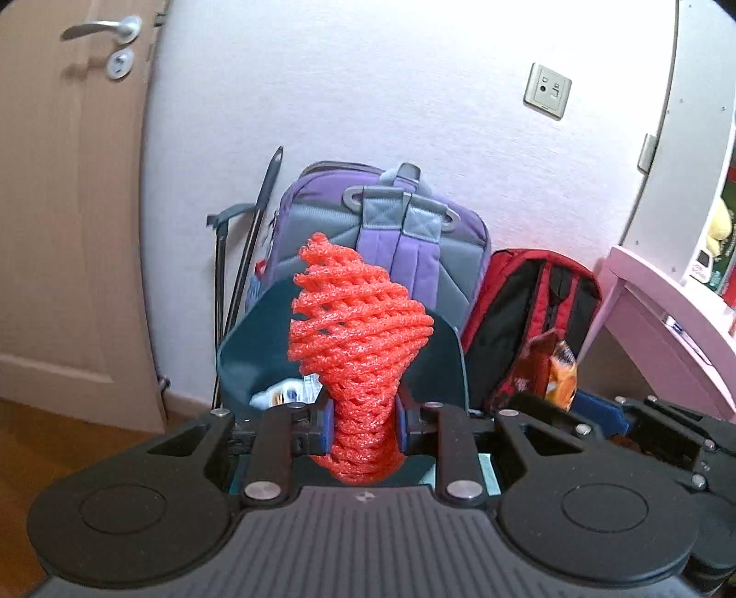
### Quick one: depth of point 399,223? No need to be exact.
About 413 mm

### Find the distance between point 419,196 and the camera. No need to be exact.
About 404 mm

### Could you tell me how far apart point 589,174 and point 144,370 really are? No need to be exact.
About 1042 mm

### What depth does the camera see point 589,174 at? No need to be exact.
About 520 mm

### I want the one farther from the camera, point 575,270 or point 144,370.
Point 144,370

